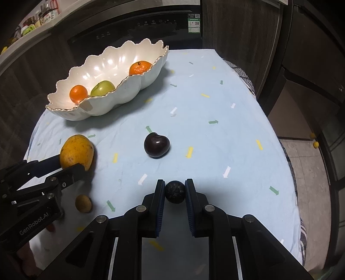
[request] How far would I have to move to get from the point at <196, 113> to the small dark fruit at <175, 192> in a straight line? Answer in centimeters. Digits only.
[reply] 12
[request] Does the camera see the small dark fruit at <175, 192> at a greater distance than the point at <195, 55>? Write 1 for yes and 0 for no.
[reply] 0
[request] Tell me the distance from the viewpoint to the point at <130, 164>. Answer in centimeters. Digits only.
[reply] 16
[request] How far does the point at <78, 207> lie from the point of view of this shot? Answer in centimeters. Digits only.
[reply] 12
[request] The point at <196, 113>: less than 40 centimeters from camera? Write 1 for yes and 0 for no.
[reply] 1
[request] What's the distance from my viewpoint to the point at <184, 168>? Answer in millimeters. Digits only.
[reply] 149
